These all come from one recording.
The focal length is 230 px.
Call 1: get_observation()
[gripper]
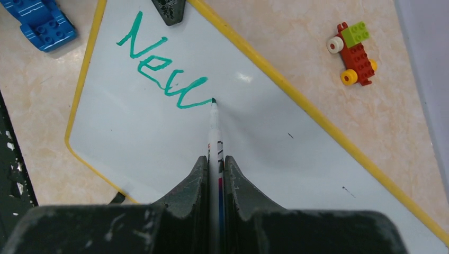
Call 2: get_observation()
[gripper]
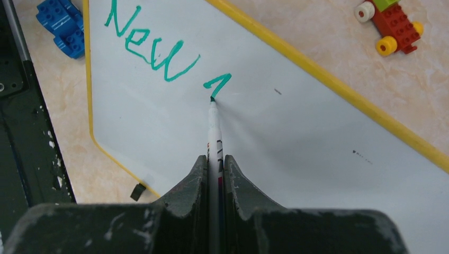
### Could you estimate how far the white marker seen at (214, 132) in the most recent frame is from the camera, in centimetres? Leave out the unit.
15.4

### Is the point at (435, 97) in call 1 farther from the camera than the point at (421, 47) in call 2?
yes

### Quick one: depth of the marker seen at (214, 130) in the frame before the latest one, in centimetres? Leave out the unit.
15.5

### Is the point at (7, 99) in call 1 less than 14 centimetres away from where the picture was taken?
no

